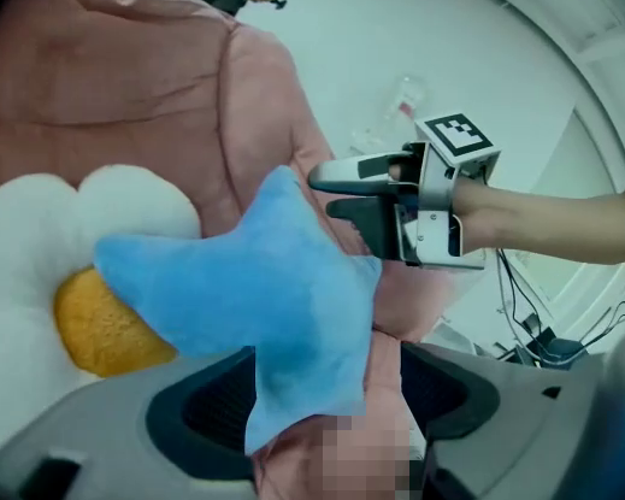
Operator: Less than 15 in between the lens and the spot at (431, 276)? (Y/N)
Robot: Y.
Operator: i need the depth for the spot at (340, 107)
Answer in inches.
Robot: That's 44.2 in.
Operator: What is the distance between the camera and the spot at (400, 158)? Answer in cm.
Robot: I'd say 14.8 cm.
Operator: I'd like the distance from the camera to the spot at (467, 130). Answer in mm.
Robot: It's about 120 mm away.
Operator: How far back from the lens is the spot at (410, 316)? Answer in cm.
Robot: It's roughly 29.3 cm from the lens.
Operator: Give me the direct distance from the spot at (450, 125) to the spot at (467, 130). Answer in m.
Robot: It's about 0.017 m.
